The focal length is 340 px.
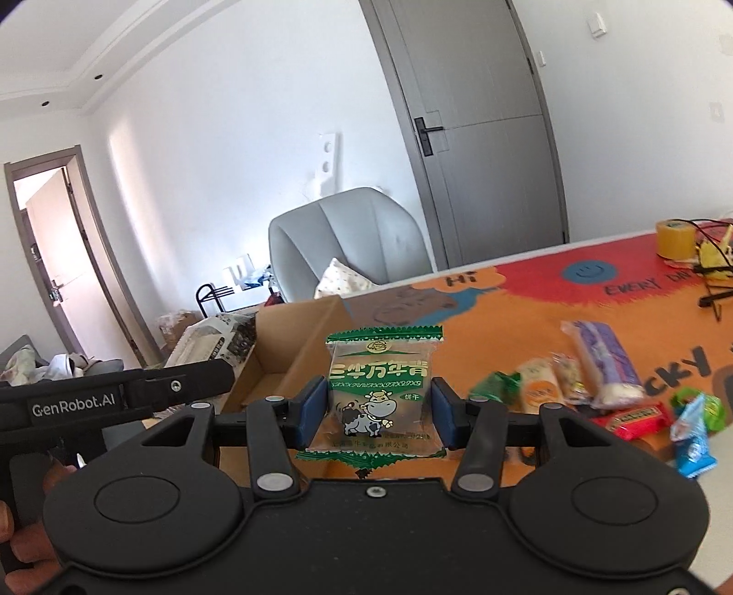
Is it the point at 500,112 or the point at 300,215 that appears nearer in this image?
the point at 300,215

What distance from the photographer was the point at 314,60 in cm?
163.3

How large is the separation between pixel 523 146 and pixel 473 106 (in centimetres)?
37.3

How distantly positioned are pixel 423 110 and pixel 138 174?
6.977 feet

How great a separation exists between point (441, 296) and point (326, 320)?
261mm

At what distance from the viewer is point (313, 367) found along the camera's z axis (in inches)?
11.06

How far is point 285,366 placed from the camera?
0.438m

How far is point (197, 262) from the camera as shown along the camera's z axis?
2299 mm

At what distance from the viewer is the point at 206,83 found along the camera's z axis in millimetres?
1721

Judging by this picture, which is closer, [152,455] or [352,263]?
[152,455]

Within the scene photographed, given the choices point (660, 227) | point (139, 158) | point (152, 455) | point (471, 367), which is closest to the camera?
point (152, 455)

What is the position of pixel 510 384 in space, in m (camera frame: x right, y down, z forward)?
(0.117, 0.072, 0.278)

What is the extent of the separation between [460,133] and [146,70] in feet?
7.612

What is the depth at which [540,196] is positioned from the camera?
1.830m

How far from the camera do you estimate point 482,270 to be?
1.924ft

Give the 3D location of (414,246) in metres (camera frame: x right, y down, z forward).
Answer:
(0.118, -0.171, 1.032)

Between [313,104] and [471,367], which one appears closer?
[471,367]

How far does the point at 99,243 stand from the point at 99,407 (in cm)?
295.2

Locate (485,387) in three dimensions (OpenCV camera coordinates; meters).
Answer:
(0.094, 0.073, 0.278)

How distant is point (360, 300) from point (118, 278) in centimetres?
258.7

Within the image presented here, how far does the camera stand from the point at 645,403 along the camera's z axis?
221mm

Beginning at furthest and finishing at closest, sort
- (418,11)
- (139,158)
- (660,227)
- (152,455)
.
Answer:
(139,158) > (418,11) > (660,227) > (152,455)

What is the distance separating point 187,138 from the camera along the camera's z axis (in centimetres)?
189.8
